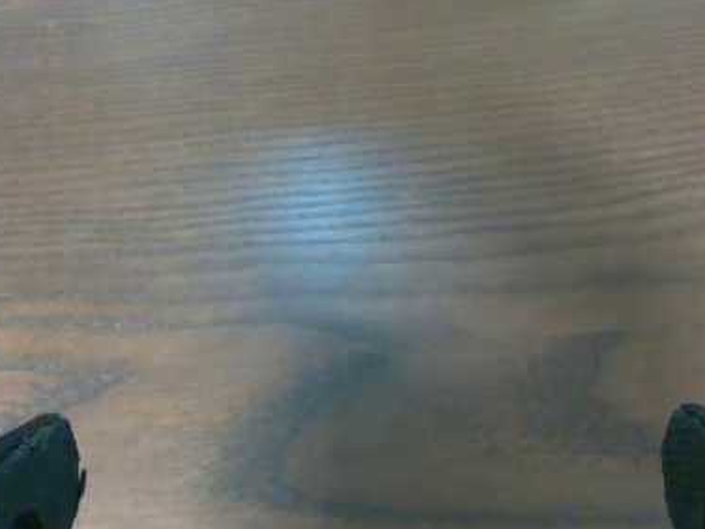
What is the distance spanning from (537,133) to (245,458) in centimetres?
15.6

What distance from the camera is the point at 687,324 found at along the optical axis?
0.195m

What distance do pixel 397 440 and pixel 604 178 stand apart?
0.397 feet

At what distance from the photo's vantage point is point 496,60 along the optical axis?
246mm

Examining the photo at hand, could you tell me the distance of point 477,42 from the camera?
0.822 ft

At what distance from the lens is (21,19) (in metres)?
0.262

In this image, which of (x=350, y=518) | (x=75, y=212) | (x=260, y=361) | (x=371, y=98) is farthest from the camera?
(x=371, y=98)

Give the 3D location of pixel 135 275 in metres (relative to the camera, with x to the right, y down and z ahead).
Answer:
(-0.073, 0.004, 0.206)

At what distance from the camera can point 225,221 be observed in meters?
0.215

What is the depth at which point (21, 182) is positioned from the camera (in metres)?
0.224

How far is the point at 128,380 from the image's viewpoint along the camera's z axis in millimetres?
191

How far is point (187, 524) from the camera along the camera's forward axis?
173 millimetres

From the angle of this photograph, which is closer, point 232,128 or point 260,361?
point 260,361

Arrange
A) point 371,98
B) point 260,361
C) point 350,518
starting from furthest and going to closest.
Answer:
point 371,98
point 260,361
point 350,518

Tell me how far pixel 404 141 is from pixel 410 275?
0.184ft

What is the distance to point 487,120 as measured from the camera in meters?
0.232

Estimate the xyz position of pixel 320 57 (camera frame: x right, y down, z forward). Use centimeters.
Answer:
(-1.3, -8.6, 24.8)

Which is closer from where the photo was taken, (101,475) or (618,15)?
(101,475)

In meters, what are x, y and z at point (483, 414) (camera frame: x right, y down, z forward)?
(0.039, 0.045, 0.184)

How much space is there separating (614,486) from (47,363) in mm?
175

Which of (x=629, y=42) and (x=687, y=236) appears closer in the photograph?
(x=687, y=236)

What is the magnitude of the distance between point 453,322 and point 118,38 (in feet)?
0.608
